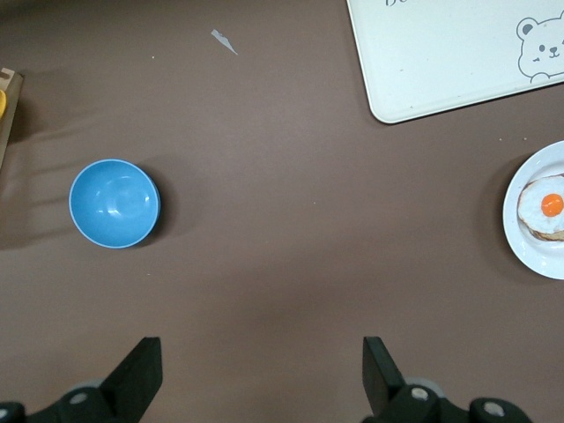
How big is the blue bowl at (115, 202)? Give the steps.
True size ≈ 13.3 cm
Opposite edges: (81, 171), (145, 235)
Size in pixels = √((145 - 81)² + (235 - 171)²) = 91 px
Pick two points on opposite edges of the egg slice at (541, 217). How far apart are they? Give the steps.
True size ≈ 9.8 cm
Opposite edges: (541, 178), (541, 239)
Size in pixels = 239 - 178 = 61 px
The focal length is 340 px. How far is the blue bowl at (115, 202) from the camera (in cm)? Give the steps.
Depth = focal length · true size / size in pixels = 340 · 13.3 / 91 = 49.7 cm
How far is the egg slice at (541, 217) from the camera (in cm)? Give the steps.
Depth = focal length · true size / size in pixels = 340 · 9.8 / 61 = 54.6 cm
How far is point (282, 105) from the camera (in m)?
0.55
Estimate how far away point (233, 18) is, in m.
0.53
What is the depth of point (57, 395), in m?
0.59
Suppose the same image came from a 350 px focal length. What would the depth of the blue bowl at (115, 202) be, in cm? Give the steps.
Depth = focal length · true size / size in pixels = 350 · 13.3 / 91 = 51.2 cm
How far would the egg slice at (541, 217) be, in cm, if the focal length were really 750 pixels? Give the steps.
Depth = focal length · true size / size in pixels = 750 · 9.8 / 61 = 120.5 cm
